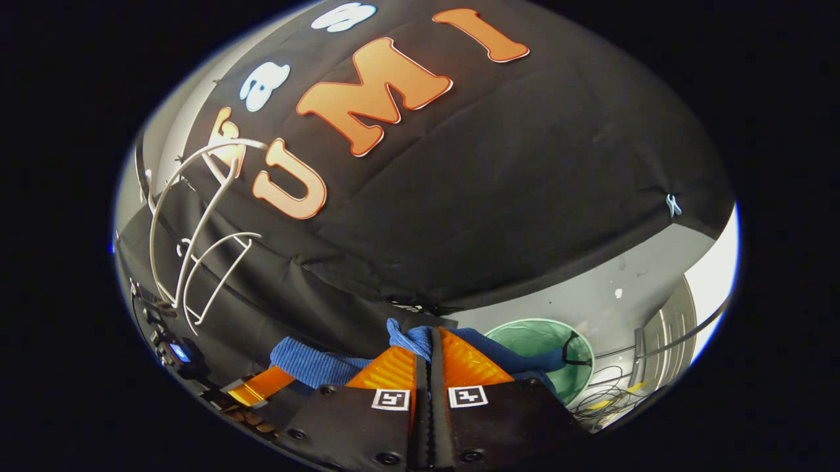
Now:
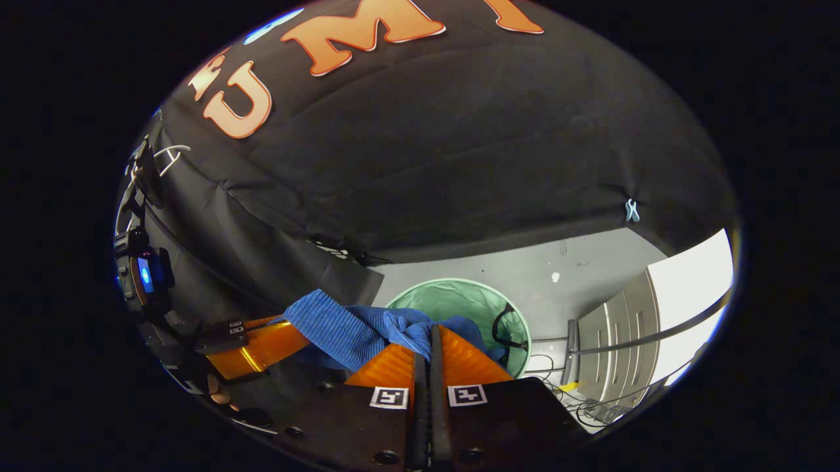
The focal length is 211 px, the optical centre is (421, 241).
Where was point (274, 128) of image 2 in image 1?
[336, 209]
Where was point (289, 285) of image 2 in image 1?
[370, 341]
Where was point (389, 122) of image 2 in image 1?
[440, 191]
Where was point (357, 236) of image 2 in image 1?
[428, 291]
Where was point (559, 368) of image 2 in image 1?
[627, 374]
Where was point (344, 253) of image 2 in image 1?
[418, 308]
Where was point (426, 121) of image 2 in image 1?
[471, 183]
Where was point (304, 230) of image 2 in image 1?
[379, 293]
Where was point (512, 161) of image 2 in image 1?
[555, 199]
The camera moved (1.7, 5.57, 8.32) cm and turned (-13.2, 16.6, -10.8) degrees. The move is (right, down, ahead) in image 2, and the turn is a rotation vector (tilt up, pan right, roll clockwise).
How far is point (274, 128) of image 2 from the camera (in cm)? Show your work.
In image 1: (336, 209)
Lens distortion: too large to triangulate
Depth by eye ≈ 47.1 cm
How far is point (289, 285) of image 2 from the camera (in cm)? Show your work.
In image 1: (370, 341)
Lens distortion: too large to triangulate
Depth by eye ≈ 89.2 cm
